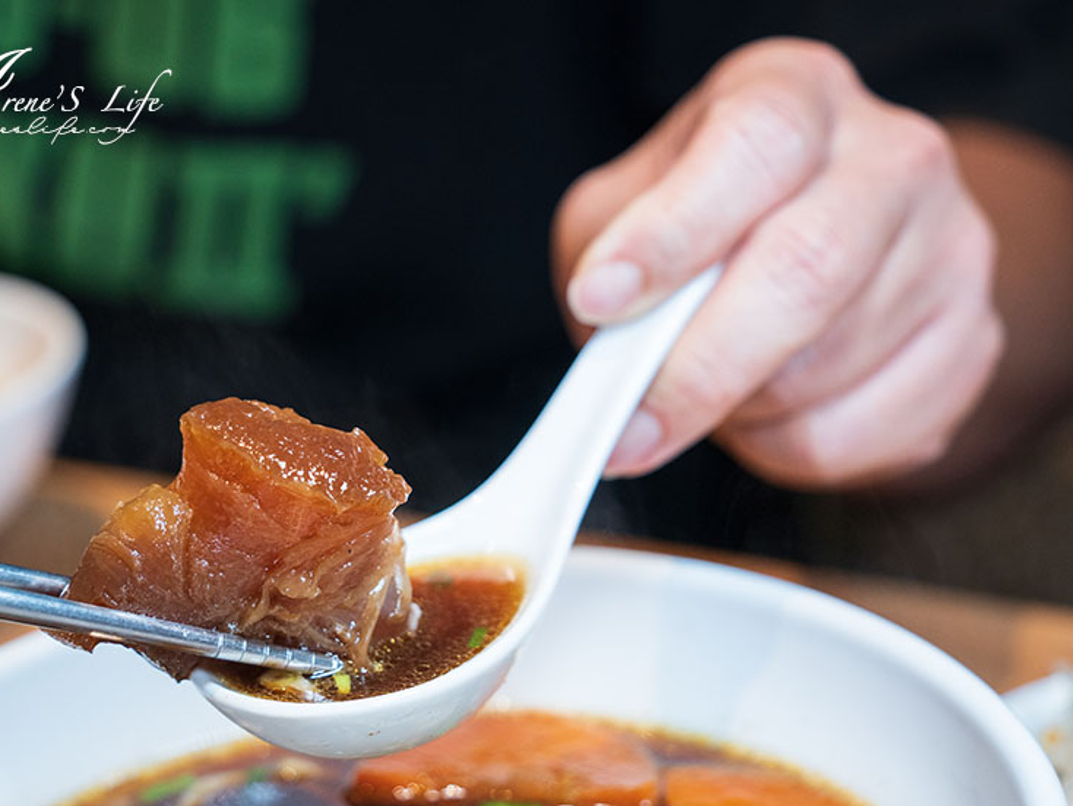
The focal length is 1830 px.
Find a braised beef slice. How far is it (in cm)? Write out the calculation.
Pixel: (259, 539)
Endpoints: (86, 550), (396, 527)
Size in the image = √((396 − 86)² + (550 − 527)²) = 311 px
Physical size ≈ 4.6 cm
Depth = focal length × physical size ÷ size in the image = 1830 × 4.6 ÷ 311 = 27.1 cm
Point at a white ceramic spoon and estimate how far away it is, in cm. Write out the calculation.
Pixel: (496, 525)
Endpoints: (320, 754), (715, 266)
Size in the image = √((715 − 320)² + (754 − 266)²) = 628 px
Physical size ≈ 11.0 cm
Depth = focal length × physical size ÷ size in the image = 1830 × 11.0 ÷ 628 = 32.1 cm
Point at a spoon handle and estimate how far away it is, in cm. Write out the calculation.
Pixel: (594, 411)
Endpoints: (515, 520), (714, 265)
Size in the image = √((714 − 515)² + (520 − 265)²) = 323 px
Physical size ≈ 5.8 cm
Depth = focal length × physical size ÷ size in the image = 1830 × 5.8 ÷ 323 = 32.9 cm
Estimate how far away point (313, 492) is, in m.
0.264
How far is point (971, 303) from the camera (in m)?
0.396
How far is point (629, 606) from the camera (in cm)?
33.3
